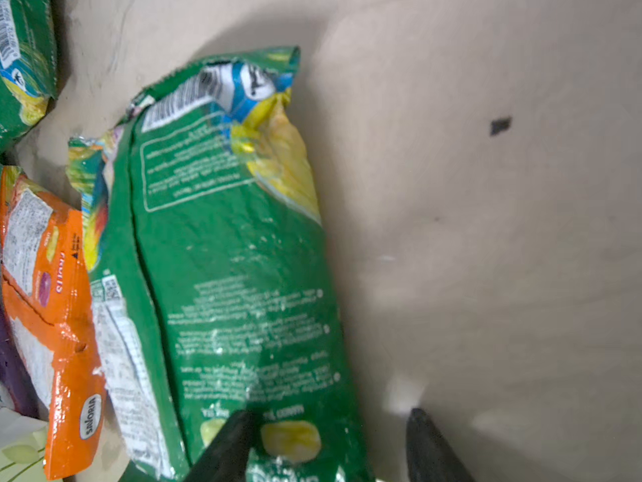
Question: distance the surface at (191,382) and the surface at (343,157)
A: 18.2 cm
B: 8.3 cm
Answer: B: 8.3 cm

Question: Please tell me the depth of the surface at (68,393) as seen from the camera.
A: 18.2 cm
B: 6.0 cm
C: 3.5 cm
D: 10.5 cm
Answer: A: 18.2 cm

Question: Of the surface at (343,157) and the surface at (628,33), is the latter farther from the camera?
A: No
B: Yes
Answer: A: No

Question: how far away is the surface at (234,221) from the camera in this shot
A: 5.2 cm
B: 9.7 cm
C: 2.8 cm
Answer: B: 9.7 cm

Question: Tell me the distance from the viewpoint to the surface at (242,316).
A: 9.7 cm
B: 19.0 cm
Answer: A: 9.7 cm

